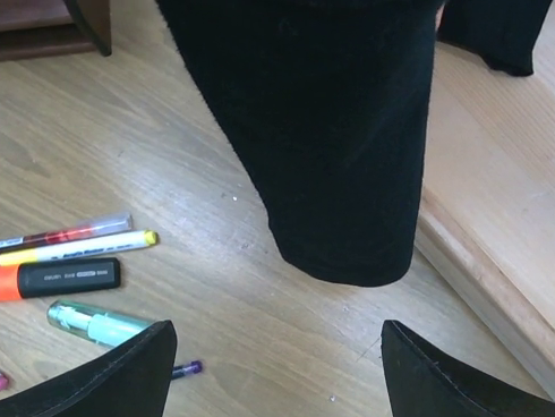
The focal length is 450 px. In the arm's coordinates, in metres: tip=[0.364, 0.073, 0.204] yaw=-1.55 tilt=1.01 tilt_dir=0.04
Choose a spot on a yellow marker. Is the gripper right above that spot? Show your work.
Yellow marker: at (134, 239)
Going straight down, the gripper lands at: (295, 333)
Gap right in the picture ≈ -0.123 m
Gap up in the picture ≈ 0.072 m
Picture right, in the arm's axes = (cos(yaw), sin(yaw)) = (cos(-1.55), sin(-1.55)) = (0.021, -1.000)
Picture up, in the arm's axes = (-sin(yaw), cos(yaw)) = (1.000, 0.021)
Move = gap right × picture right + gap up × picture up = -0.123 × (0.021, -1.000) + 0.072 × (1.000, 0.021) = (0.069, 0.125) m
Goal = tip + move = (0.364, 0.073) + (0.069, 0.125) = (0.433, 0.198) m
Distance to move = √(0.069² + 0.125²) = 0.143 m
Lined up (within 0.02 m)? 0.143 ≥ 0.02, so no
